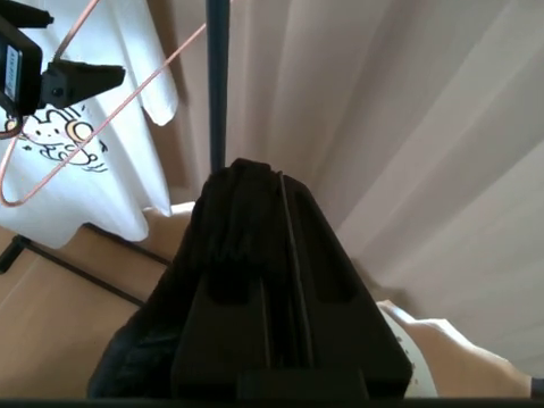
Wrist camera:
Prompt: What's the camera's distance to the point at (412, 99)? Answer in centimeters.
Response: Seen from the camera, the point at (412, 99) lies at a depth of 59.3 centimeters.

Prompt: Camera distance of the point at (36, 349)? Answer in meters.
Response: From the lens, the point at (36, 349) is about 1.094 meters away.

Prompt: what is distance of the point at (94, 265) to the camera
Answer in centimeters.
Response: Seen from the camera, the point at (94, 265) lies at a depth of 124.6 centimeters.

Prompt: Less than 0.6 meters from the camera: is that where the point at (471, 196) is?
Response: no

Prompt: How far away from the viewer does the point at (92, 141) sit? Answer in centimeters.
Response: The point at (92, 141) has a depth from the camera of 66.5 centimeters.

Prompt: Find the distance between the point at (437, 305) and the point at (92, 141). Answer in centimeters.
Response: Taking depth into account, the point at (437, 305) and the point at (92, 141) are 104.4 centimeters apart.

